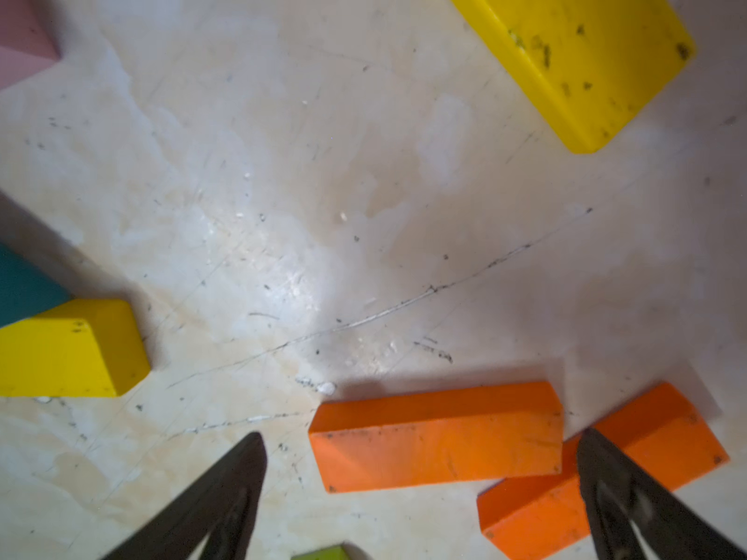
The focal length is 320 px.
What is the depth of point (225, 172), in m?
0.099
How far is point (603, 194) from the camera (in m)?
0.099
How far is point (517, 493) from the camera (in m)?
0.128
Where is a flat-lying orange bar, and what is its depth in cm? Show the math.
Location: (483, 432)
Opposite edges: (312, 449), (562, 426)
Size in pixels = sqrt((562 - 312)^2 + (449 - 426)^2) = 251 px
True size: about 9.0 cm
Distance from the camera = focal length * true size / size in pixels = 320 * 9.0 / 251 = 11.5 cm
